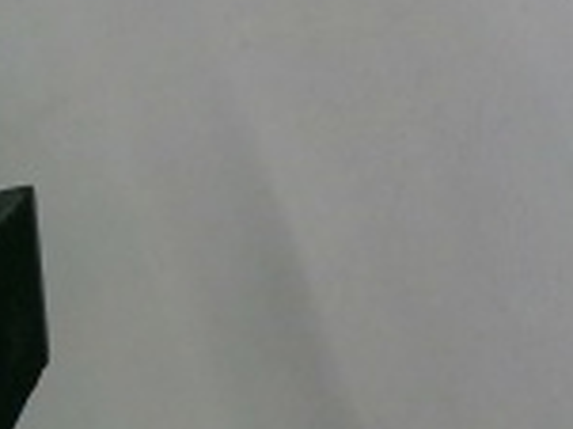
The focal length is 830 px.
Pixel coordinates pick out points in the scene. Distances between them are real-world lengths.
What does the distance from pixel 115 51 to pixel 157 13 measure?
16mm

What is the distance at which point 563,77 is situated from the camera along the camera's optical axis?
233 mm

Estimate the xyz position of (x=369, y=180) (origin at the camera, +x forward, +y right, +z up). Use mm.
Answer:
(227, 23, 9)

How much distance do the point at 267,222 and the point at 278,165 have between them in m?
0.02

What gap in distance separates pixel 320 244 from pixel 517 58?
0.253ft

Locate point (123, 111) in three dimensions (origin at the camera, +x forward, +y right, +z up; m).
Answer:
(0.227, -0.045, 0.028)

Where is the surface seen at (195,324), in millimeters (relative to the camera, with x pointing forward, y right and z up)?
(219, -24, -29)

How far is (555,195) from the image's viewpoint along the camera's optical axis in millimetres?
228

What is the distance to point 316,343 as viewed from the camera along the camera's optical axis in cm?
22.0

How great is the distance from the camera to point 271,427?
0.22m

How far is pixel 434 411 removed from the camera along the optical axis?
0.716ft

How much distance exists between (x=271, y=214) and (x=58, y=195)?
0.06 m

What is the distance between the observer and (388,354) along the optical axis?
22.0 centimetres

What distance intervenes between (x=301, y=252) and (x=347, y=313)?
0.79 inches

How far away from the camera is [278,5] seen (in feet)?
0.76

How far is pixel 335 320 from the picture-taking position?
221 mm

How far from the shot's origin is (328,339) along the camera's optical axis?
220 millimetres
